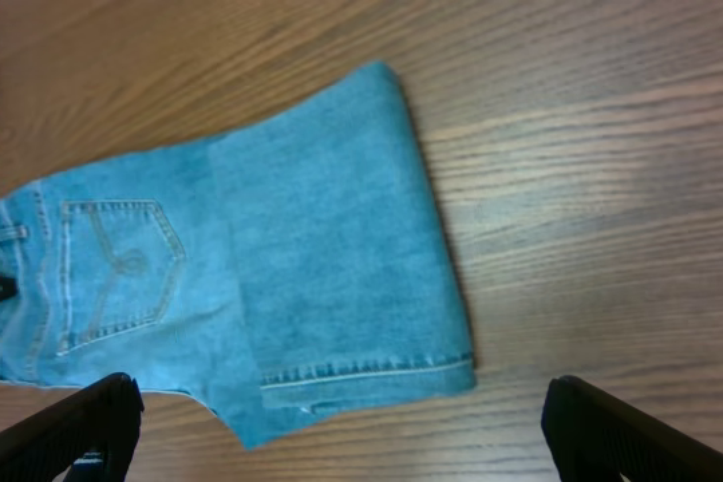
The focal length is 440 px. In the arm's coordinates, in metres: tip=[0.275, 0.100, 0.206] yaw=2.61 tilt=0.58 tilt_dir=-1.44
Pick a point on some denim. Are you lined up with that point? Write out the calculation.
Denim: pixel (228, 263)
Where the gripper would land: (458, 299)
Offset right in the image ≈ -0.182 m
Offset up in the image ≈ 0.020 m
Image right, in the arm's axes = (cos(yaw), sin(yaw)) = (cos(2.61), sin(2.61)) = (-0.862, 0.507)
Image up, in the arm's axes = (-sin(yaw), cos(yaw)) = (-0.507, -0.862)
Move = offset right * image right + offset up * image up = -0.182 * (-0.862, 0.507) + 0.020 * (-0.507, -0.862) = (0.147, -0.110) m
New position = tip + move = (0.275, 0.100) + (0.147, -0.110) = (0.422, -0.010) m
Distance to move = sqrt(0.147^2 + (-0.110)^2) = 0.184 m
Lined up (within 0.02 m)? 0.184 >= 0.02, so no
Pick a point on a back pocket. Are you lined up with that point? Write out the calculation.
Back pocket: pixel (123, 253)
Where the gripper would land: (458, 299)
Offset right in the image ≈ -0.302 m
Offset up in the image ≈ 0.025 m
Image right, in the arm's axes = (cos(yaw), sin(yaw)) = (cos(2.61), sin(2.61)) = (-0.862, 0.507)
Image up, in the arm's axes = (-sin(yaw), cos(yaw)) = (-0.507, -0.862)
Move = offset right * image right + offset up * image up = -0.302 * (-0.862, 0.507) + 0.025 * (-0.507, -0.862) = (0.248, -0.175) m
New position = tip + move = (0.275, 0.100) + (0.248, -0.175) = (0.523, -0.075) m
Distance to move = sqrt(0.248^2 + (-0.175)^2) = 0.304 m
Lined up (within 0.02 m)? 0.304 >= 0.02, so no
